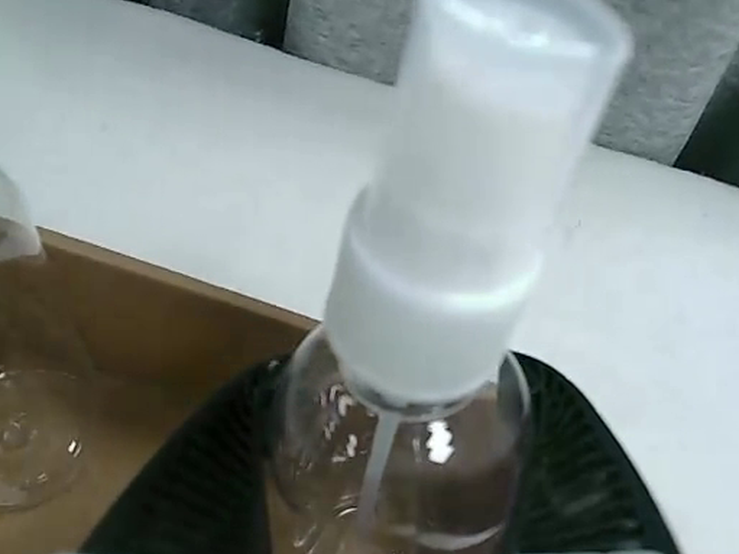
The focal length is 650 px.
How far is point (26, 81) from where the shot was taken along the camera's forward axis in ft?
0.801

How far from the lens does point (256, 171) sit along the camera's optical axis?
0.765 ft

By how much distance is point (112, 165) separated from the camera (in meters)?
0.226

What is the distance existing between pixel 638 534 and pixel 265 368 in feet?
0.231

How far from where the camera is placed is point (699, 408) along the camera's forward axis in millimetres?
192

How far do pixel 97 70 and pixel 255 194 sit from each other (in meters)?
0.082

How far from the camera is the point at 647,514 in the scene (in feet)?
0.277

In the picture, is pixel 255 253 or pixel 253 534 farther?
pixel 255 253

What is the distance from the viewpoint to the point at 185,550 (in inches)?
3.26

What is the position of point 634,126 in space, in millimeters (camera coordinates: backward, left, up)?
(-291, -120, 68)

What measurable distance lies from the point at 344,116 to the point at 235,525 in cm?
19.5

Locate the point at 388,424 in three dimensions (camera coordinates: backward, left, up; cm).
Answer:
(-10.3, -0.3, -2.4)

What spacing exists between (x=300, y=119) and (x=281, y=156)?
0.022 metres

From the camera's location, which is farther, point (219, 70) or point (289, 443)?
point (219, 70)

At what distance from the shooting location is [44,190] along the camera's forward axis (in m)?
0.217

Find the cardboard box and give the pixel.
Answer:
[148,311]

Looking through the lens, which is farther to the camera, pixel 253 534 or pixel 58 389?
pixel 58 389

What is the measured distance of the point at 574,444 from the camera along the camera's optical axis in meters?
0.100
